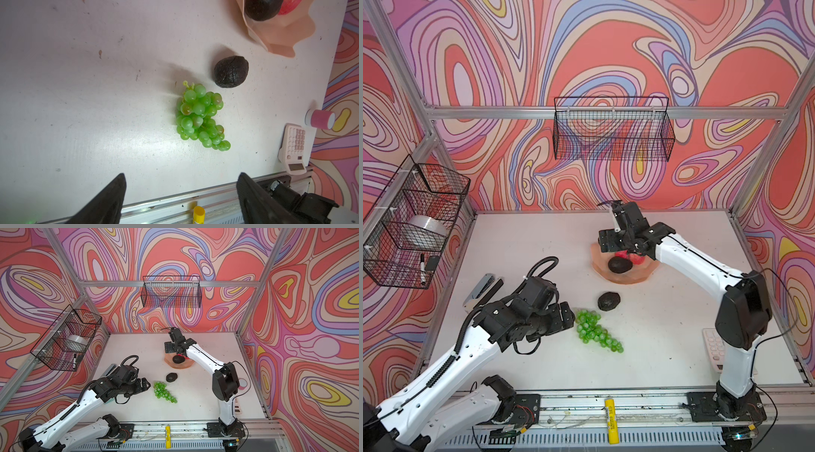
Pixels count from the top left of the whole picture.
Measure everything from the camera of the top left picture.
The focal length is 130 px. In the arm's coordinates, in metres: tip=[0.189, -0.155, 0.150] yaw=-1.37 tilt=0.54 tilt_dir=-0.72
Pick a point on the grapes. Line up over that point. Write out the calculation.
Grapes: at (200, 116)
Where the gripper would land: (144, 130)
Offset right in the picture ≈ 0.079 m
Offset up in the picture ≈ 0.026 m
Picture right, in the arm's axes = (cos(yaw), sin(yaw)) = (cos(-1.37), sin(-1.37)) = (0.199, -0.980)
Picture up, in the arm's axes = (-sin(yaw), cos(yaw)) = (0.980, 0.199)
Move = offset right · picture right + offset up · picture up = 0.079 · (0.199, -0.980) + 0.026 · (0.980, 0.199) = (0.041, -0.072) m
Goal = tip + move = (0.189, -0.155) + (0.041, -0.072) = (0.230, -0.227) m
Distance to move = √(0.041² + (-0.072)²) = 0.083 m
Lined up before moving (within 0.02 m)? 0.083 ≥ 0.02, so no
